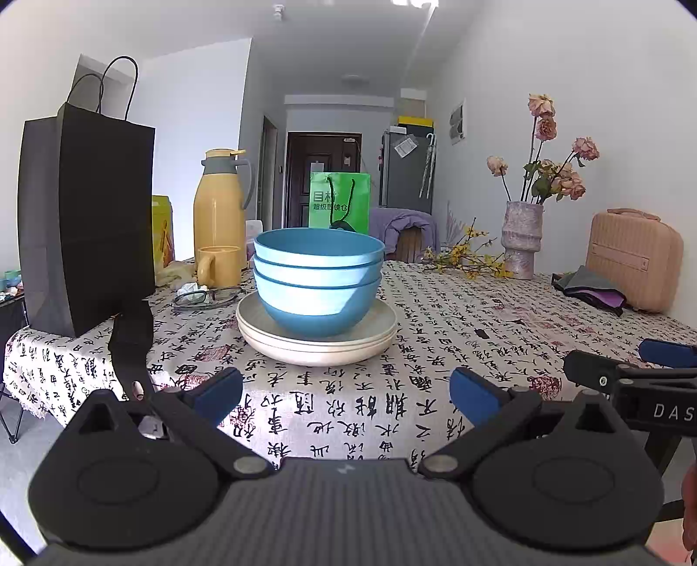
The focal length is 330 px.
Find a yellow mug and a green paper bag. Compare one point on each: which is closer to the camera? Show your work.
Yellow mug: pixel (218, 270), depth ~ 62.1 cm
Green paper bag: pixel (340, 197), depth ~ 88.4 cm
Depths: 62.1 < 88.4
Closer to the camera: yellow mug
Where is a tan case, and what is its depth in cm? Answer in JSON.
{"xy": [618, 246], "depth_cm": 65.2}
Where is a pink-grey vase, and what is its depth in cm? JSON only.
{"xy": [521, 234], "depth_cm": 87.1}
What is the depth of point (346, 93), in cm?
418.3
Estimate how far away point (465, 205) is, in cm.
238.6
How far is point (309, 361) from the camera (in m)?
0.314
